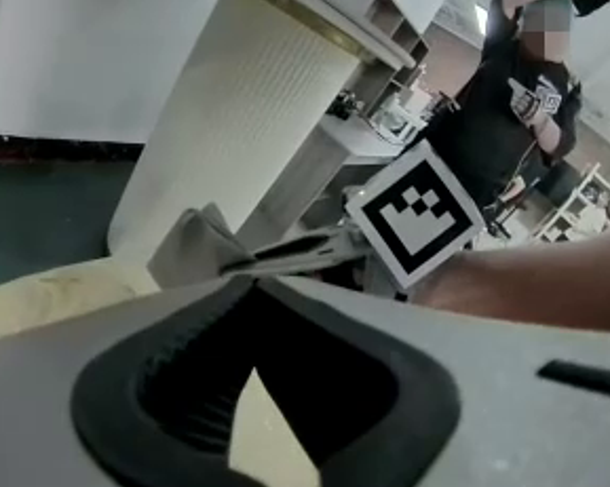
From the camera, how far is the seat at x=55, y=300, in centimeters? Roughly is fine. About 24 cm.
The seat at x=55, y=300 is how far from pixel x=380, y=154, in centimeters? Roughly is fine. They're about 124 cm apart.
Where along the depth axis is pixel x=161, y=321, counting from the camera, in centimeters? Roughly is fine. 9 cm, roughly.
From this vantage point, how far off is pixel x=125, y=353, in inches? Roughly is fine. 3 in or so.
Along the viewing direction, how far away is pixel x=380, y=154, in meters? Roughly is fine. Roughly 1.28 m.
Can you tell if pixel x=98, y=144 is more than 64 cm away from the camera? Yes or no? Yes.
